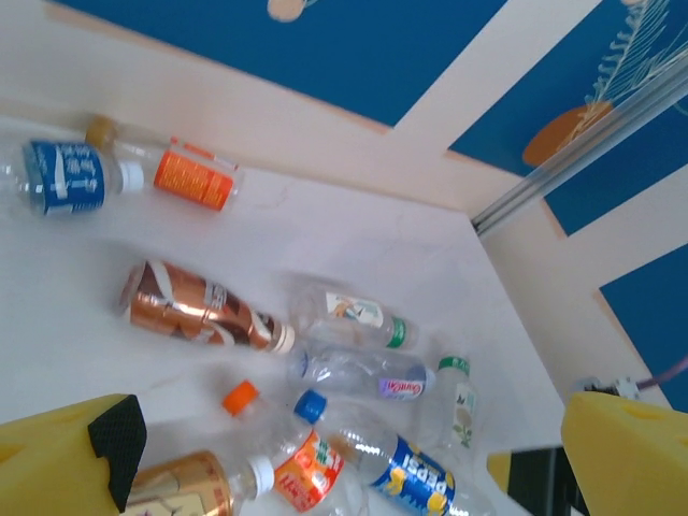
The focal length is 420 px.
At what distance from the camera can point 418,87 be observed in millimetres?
554

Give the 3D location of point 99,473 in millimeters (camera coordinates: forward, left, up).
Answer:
(80, 47, -41)

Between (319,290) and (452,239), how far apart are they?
16.52 inches

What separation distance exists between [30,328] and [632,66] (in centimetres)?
83.4

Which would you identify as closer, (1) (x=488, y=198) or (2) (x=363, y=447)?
(2) (x=363, y=447)

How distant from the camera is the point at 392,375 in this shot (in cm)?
45.6

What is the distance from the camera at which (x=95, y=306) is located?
1.197ft

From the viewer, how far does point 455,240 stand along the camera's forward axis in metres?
0.803

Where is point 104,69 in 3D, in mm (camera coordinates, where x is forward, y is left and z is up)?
(414, 237, 186)

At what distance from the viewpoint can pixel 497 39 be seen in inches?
20.52

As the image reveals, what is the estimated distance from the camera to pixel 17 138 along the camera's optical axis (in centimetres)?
40.5

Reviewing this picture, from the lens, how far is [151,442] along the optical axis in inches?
13.17

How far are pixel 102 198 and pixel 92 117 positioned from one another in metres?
0.131

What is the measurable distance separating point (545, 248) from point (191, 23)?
73.0 centimetres

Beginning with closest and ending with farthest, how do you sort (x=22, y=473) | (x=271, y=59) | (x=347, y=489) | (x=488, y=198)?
(x=22, y=473) → (x=347, y=489) → (x=271, y=59) → (x=488, y=198)

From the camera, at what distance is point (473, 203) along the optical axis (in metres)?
0.871

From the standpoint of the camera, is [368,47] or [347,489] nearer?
[347,489]
